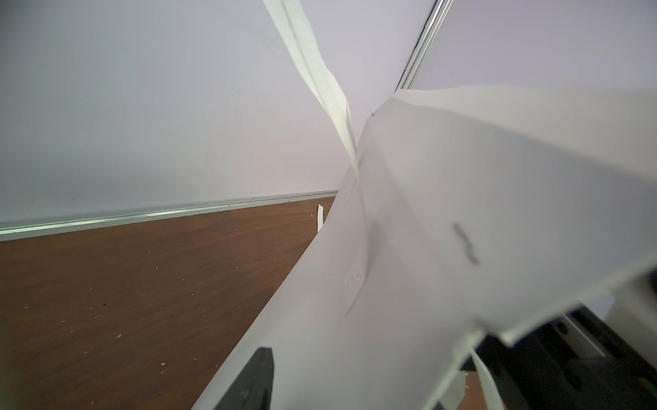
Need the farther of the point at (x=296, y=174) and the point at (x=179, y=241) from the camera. the point at (x=296, y=174)
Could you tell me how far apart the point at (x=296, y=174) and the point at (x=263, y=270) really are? about 29 cm
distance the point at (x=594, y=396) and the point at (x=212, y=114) about 47 cm
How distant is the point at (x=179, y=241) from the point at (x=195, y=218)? about 6 cm
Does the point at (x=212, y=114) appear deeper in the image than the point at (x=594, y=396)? yes
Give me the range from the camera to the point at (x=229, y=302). about 30 cm
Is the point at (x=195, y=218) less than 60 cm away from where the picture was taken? yes
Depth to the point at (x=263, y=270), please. about 36 cm
